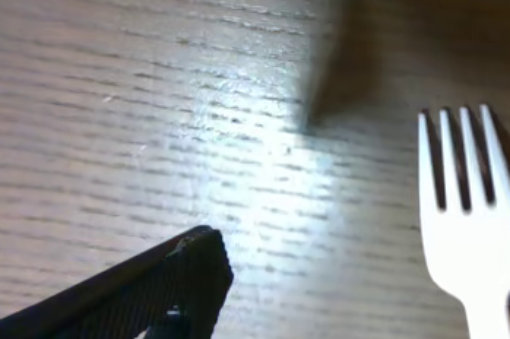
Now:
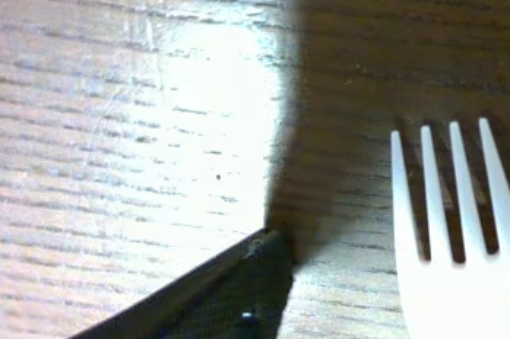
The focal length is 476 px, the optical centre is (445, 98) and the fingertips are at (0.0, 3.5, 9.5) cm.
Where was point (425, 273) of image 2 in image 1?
[444, 220]
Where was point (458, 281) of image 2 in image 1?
[466, 225]
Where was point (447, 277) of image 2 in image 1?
[459, 221]
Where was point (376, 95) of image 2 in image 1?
[407, 88]
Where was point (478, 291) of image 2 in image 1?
[480, 233]
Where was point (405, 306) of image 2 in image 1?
[426, 249]
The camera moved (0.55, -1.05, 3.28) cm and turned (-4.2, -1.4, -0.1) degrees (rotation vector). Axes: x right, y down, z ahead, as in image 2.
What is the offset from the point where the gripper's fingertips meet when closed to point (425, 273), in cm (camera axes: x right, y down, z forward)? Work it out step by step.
Same point in image 1: (444, 220)
Lens distortion: small
With the camera's turn undone = (444, 220) rotated by (4.2, 1.4, 0.1) degrees = (455, 183)
Parallax in y = 183 - 273 = -90 px
Pixels from centre = 183 - 98 = 85 px
Depth = (focal length * move down - pixels from centre * move ahead) / parallax = (476 * (-1.05) - 85 * 3.28) / (-90) = (-499.8 - 278.8) / (-90) = -778.6 / (-90) = 8.7 cm
Right of the camera = (x - centre x) * depth / focal length = (425 - 445) * 8.7 / 476 = -0.4 cm
Down from the camera = (y - centre y) * depth / focal length = (273 - 98) * 8.7 / 476 = 3.2 cm
Offset = (right, down, depth) - fingertips = (-0.4, 3.2, 8.7) - (0.0, 3.5, 9.5) = (-0.4, -0.3, -0.8) cm
Between the fingers? yes
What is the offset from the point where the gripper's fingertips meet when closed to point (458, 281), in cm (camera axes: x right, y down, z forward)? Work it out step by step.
Same point in image 1: (466, 225)
Lens distortion: small
With the camera's turn undone = (466, 225) rotated by (4.2, 1.4, 0.1) degrees = (477, 188)
Parallax in y = 188 - 281 = -93 px
Pixels from centre = 188 - 98 = 90 px
Depth = (focal length * move down - pixels from centre * move ahead) / parallax = (476 * (-1.05) - 90 * 3.28) / (-93) = (-499.8 - 295.2) / (-93) = -795 / (-93) = 8.5 cm
Right of the camera = (x - centre x) * depth / focal length = (458 - 445) * 8.5 / 476 = 0.2 cm
Down from the camera = (y - centre y) * depth / focal length = (281 - 98) * 8.5 / 476 = 3.3 cm
Offset = (right, down, depth) - fingertips = (0.2, 3.3, 8.5) - (0.0, 3.5, 9.5) = (0.2, -0.2, -1.0) cm
Between the fingers? yes
